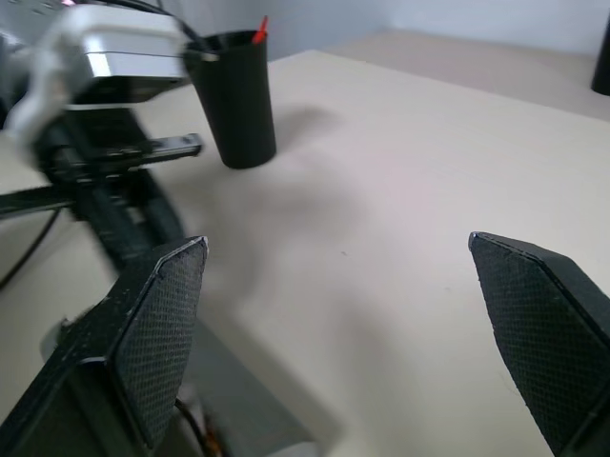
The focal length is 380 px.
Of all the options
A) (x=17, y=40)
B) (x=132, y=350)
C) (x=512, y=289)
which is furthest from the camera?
(x=17, y=40)

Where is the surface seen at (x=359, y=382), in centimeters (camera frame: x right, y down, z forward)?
(3.0, 7.8, 19.1)

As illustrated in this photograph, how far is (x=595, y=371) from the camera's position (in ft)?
0.197

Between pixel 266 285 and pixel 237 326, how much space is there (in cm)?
3.5

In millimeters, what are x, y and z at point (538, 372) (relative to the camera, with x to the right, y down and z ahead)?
(46, 28, 72)

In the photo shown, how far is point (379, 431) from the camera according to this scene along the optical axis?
169 mm

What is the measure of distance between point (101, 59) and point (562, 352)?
171 mm

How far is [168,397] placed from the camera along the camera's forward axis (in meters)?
0.073

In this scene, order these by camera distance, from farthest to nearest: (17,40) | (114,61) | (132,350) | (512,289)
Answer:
(17,40)
(114,61)
(512,289)
(132,350)

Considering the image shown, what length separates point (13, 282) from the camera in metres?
0.298

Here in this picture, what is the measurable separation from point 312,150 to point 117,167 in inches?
9.48

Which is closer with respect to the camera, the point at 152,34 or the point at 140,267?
the point at 140,267

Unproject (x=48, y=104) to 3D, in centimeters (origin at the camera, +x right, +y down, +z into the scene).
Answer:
(-11.6, -5.8, 17.2)

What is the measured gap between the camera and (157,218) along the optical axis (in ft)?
0.638

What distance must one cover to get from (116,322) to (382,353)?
16.6 cm

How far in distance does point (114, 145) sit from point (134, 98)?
0.028 m

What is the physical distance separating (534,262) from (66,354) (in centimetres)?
8.5

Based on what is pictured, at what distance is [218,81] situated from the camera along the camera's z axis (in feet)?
1.055

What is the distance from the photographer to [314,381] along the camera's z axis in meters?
0.196

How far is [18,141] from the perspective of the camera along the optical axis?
186 millimetres

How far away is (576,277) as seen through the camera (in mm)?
69

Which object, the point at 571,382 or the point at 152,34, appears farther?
the point at 152,34
